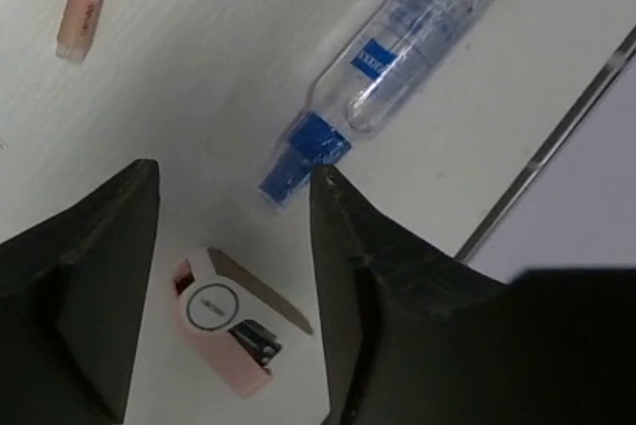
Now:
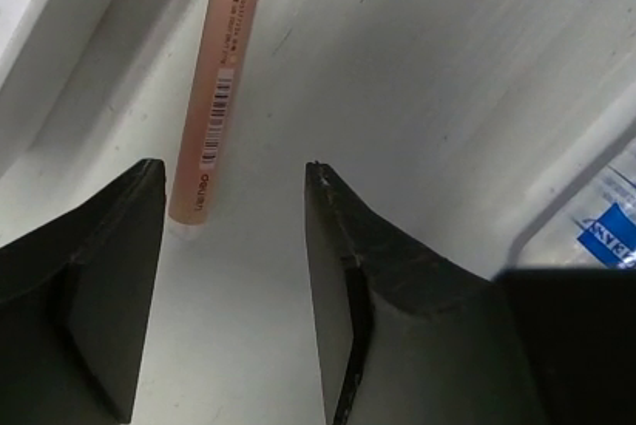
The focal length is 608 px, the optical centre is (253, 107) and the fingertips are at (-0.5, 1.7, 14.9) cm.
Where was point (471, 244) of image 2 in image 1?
[282, 85]
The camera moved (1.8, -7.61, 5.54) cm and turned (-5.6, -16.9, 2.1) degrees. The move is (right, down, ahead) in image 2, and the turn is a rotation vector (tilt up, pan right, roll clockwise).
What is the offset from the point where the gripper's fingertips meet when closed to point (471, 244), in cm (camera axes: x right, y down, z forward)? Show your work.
Match in image 1: (282, 85)
Lens distortion: small
Corrected for the turn = (282, 85) rotated by (5.6, 16.9, -2.1) degrees = (469, 17)
Shift in y = 17 - 244 = -227 px
Pixels from centre = 17 - 107 = -90 px
Depth = (focal length * move down - pixels from centre * move ahead) / shift = (608 * (-7.61) - (-90) * 5.54) / (-227) = (-4626.88 - (-498.6)) / (-227) = -4128.28 / (-227) = 18.2 cm
Right of the camera = (x - centre x) * depth / focal length = (471 - 253) * 18.2 / 608 = 6.5 cm
Down from the camera = (y - centre y) * depth / focal length = (244 - 107) * 18.2 / 608 = 4.1 cm
Offset = (right, down, depth) - fingertips = (6.5, 4.1, 18.2) - (-0.5, 1.7, 14.9) = (7.0, 2.4, 3.3) cm
Between the fingers? no
